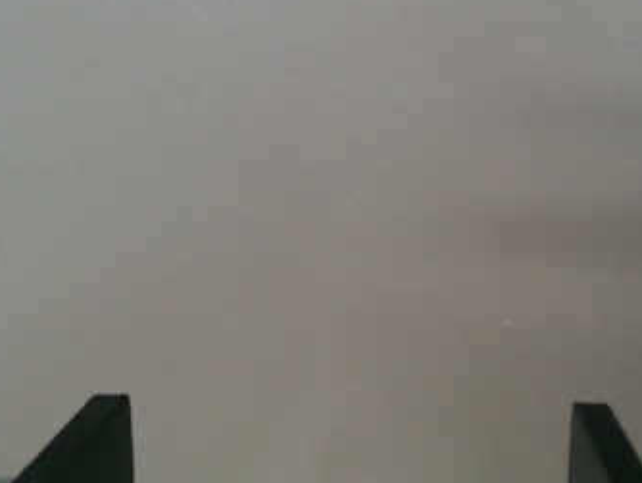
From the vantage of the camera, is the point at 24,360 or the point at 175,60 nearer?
the point at 175,60

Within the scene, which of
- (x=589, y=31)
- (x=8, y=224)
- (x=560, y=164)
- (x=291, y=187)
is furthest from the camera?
(x=8, y=224)

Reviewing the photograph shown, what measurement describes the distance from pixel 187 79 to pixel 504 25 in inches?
9.72

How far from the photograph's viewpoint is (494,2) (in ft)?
1.74

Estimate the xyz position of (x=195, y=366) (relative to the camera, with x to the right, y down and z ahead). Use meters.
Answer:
(-0.105, 0.105, 0.663)

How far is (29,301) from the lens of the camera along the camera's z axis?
66.4 cm

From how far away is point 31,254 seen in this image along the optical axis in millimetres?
650

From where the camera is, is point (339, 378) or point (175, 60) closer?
point (175, 60)

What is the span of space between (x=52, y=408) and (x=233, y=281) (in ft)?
0.68

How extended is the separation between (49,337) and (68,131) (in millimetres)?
183

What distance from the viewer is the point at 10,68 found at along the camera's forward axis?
1.970ft

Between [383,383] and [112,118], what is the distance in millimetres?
310

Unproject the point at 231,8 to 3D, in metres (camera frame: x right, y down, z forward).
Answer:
(-0.067, -0.176, 0.559)

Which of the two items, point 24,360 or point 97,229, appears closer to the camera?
point 97,229

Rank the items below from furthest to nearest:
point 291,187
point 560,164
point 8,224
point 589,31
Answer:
point 8,224, point 291,187, point 560,164, point 589,31

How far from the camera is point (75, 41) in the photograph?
1.921ft

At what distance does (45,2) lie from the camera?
0.58m

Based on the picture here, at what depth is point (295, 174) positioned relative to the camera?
0.59 meters

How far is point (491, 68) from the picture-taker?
54.5cm

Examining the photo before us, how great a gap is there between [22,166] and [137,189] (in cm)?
9.6

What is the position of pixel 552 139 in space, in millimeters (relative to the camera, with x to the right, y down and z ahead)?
(179, -78, 556)

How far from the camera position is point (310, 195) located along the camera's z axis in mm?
597

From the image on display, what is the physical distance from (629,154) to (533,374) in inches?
7.82
